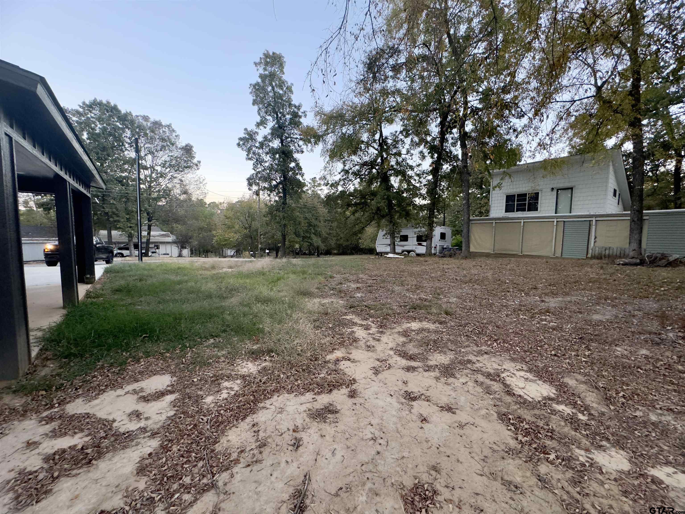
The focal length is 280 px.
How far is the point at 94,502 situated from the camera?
150 centimetres

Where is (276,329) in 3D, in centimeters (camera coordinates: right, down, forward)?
(-94, 103, 403)

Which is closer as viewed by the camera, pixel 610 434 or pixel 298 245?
pixel 610 434

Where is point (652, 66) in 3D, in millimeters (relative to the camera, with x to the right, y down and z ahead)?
(6410, -3930, 5875)

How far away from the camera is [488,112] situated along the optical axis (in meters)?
4.06

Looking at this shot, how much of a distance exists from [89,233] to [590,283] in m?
12.9

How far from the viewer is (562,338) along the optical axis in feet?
12.2

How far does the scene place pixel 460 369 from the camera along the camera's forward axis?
2.97 metres

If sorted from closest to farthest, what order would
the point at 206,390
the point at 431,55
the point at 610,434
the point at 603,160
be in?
1. the point at 610,434
2. the point at 206,390
3. the point at 431,55
4. the point at 603,160

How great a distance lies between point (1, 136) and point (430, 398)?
4.61m

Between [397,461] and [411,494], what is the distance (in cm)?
23

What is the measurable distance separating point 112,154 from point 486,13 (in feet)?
100

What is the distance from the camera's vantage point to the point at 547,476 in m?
1.64

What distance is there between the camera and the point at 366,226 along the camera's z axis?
20.9m

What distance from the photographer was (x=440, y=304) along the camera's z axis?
17.8 feet

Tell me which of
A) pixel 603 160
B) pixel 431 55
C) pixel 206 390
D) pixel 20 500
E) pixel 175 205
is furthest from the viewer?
pixel 175 205

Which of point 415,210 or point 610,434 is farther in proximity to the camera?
point 415,210

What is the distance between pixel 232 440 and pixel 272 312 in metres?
2.85

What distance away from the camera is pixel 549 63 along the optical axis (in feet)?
11.3

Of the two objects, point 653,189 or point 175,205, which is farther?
point 175,205

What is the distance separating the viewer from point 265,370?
9.71 feet

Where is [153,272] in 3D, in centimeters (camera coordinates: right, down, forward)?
(-655, 54, 984)

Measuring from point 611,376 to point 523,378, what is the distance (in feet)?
2.79
